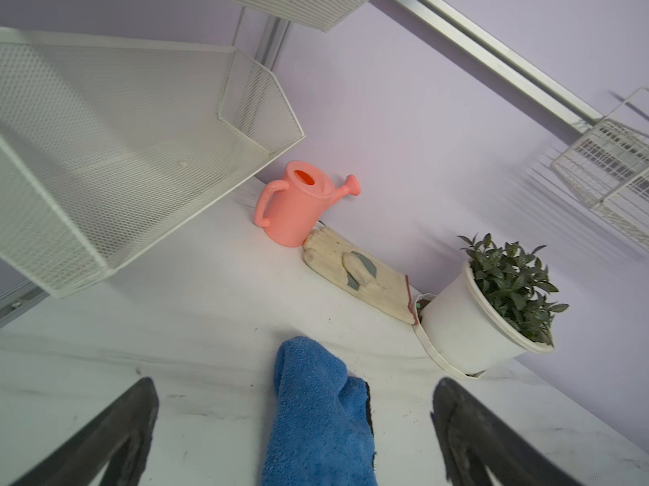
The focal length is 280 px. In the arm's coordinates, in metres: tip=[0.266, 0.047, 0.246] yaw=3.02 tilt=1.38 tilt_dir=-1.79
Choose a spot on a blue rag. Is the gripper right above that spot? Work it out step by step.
Blue rag: pixel (321, 446)
Spot straight below the gripper: below the image
Error right in the image ≈ 0.122 m
Error up in the image ≈ 0.049 m
Image right, in the arm's axes = (cos(yaw), sin(yaw)) = (cos(3.02), sin(3.02)) = (-0.993, 0.121)
Image up, in the arm's axes = (-sin(yaw), cos(yaw)) = (-0.121, -0.993)
Move = error right × image right + error up × image up = 0.122 × (-0.993, 0.121) + 0.049 × (-0.121, -0.993) = (-0.127, -0.034) m
New position = tip + move = (0.266, 0.047) + (-0.127, -0.034) = (0.139, 0.013) m
Length of the move = √((-0.127)² + (-0.034)²) = 0.131 m
Lined up (within 0.02 m)? 0.131 ≥ 0.02, so no
